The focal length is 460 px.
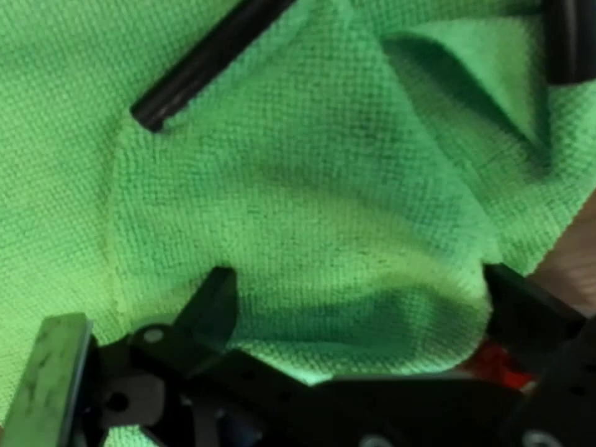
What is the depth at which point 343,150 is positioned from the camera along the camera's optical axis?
0.134 meters

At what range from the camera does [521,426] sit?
0.244 feet

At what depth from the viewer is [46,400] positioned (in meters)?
0.085

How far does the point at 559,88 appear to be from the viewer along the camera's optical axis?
0.130m

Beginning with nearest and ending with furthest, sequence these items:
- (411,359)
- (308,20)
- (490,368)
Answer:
(308,20), (411,359), (490,368)

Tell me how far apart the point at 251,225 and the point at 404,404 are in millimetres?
72

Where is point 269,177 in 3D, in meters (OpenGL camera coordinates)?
(-0.009, 0.014, -0.139)

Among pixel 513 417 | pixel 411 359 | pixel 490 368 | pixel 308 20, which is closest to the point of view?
pixel 513 417

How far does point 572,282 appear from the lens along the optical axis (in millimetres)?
179

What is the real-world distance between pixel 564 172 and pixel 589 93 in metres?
0.023

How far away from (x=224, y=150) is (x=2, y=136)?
0.216 feet

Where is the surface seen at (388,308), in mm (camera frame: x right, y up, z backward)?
(29, -27, -149)

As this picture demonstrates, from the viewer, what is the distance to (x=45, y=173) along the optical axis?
13.6cm

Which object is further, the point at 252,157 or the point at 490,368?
the point at 490,368

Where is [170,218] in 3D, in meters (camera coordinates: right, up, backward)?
(-0.040, 0.002, -0.140)

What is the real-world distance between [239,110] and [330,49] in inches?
1.19

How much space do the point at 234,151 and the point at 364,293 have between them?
0.061 metres

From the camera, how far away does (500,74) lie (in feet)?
0.429

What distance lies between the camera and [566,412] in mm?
78

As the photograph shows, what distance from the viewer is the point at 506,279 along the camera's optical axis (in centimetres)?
14.3

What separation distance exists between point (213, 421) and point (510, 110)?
0.377 feet

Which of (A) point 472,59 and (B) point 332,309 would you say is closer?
(A) point 472,59
